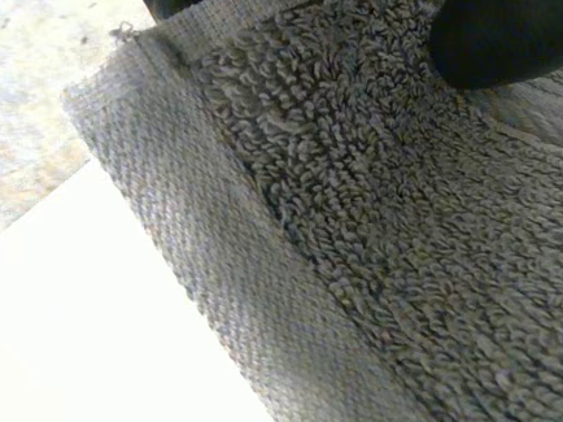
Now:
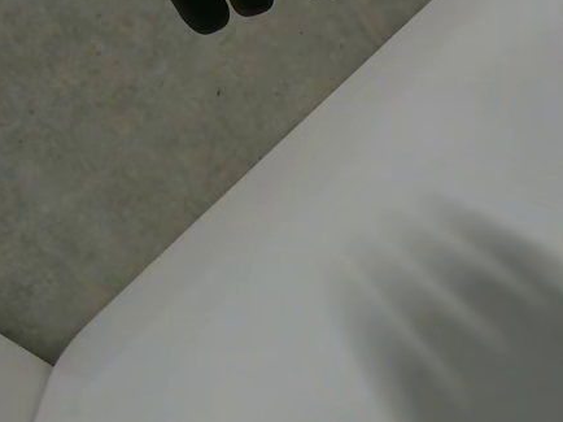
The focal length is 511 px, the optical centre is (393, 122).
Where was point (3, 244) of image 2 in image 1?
out of view
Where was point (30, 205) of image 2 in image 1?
out of view
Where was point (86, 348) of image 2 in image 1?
out of view
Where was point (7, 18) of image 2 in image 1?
out of view
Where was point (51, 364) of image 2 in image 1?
out of view
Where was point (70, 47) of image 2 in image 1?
out of view
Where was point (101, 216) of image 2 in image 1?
out of view
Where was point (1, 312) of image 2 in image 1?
out of view
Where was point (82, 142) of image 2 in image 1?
out of view
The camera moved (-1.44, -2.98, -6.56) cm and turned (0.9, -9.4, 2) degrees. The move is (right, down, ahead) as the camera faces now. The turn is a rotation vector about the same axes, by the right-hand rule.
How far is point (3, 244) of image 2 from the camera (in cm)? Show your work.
Same point in image 1: out of view, so can't triangulate
Depth ~ 56.2 cm
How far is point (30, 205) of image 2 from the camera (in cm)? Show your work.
Same point in image 1: out of view, so can't triangulate
Depth ~ 56.7 cm
